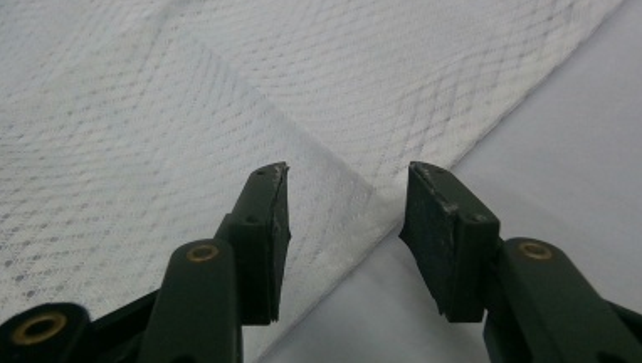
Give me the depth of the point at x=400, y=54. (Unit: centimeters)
14.9 cm

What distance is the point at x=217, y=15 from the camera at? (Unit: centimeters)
18.1 cm

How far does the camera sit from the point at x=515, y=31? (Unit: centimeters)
14.2 cm

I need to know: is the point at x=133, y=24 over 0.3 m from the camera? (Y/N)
N

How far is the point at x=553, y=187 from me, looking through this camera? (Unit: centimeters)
11.6 cm

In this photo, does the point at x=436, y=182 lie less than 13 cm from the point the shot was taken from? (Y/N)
Y

